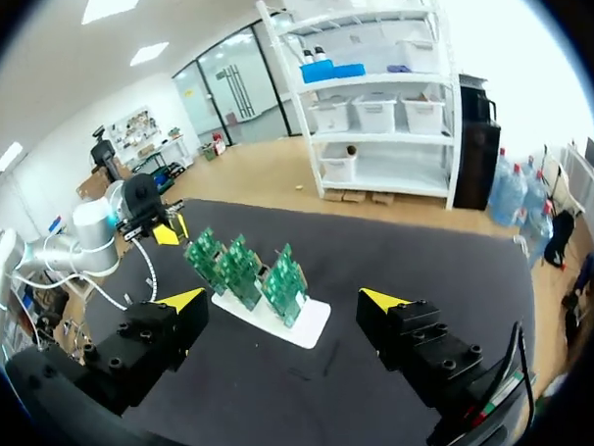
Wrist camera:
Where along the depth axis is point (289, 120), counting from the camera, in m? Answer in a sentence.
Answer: Measured from the camera, point (289, 120) is 3.2 m away.
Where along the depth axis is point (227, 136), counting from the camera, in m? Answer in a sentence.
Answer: Measured from the camera, point (227, 136) is 4.0 m away.
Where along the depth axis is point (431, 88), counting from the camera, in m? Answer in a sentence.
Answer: Measured from the camera, point (431, 88) is 1.1 m away.
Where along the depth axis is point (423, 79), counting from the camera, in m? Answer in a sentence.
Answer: Measured from the camera, point (423, 79) is 0.8 m away.
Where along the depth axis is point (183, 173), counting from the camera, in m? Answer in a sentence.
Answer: Measured from the camera, point (183, 173) is 3.7 m away.
